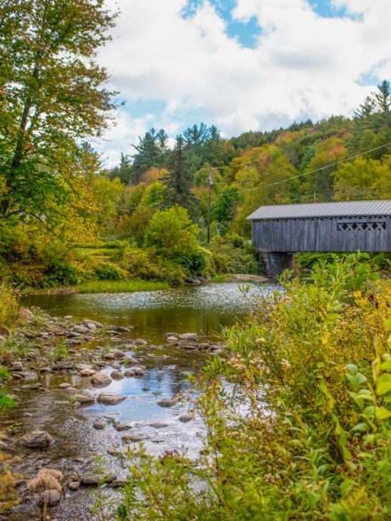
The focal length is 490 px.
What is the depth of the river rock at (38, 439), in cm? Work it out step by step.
Edges: (18, 440), (53, 440)
True size: about 38.4 cm
Size in the image = 53 - 18 = 35 px
Depth = focal length * true size / size in the image = 490 * 38.4 / 35 = 537.6 cm
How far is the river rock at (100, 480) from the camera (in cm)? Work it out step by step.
Edges: (80, 482), (116, 477)
True size: about 33.7 cm
Size in the image = sqrt((116 - 80)^2 + (482 - 477)^2) = 36 px
Depth = focal length * true size / size in the image = 490 * 33.7 / 36 = 458.7 cm
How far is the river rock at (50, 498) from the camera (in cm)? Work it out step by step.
Edges: (39, 497), (61, 497)
True size: about 18.8 cm
Size in the image = 61 - 39 = 22 px
Depth = focal length * true size / size in the image = 490 * 18.8 / 22 = 418.7 cm
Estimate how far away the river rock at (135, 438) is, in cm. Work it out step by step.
Edges: (121, 438), (147, 437)
True size: about 29.1 cm
Size in the image = sqrt((147 - 121)^2 + (438 - 437)^2) = 26 px
Depth = focal length * true size / size in the image = 490 * 29.1 / 26 = 548.4 cm
